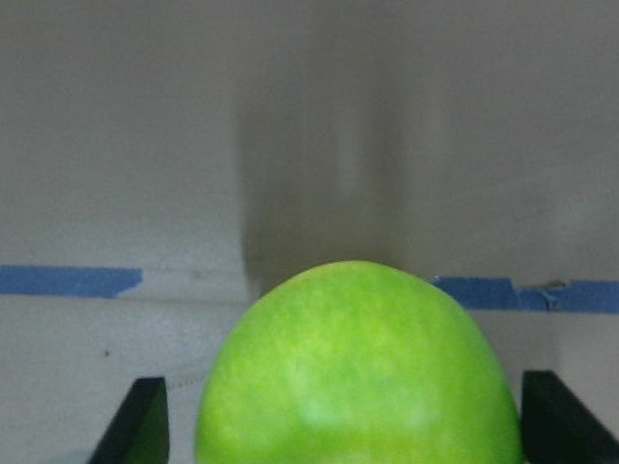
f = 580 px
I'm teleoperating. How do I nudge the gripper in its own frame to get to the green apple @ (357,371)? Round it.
right: 0.00 meters, up: 0.02 meters, back: 0.03 meters
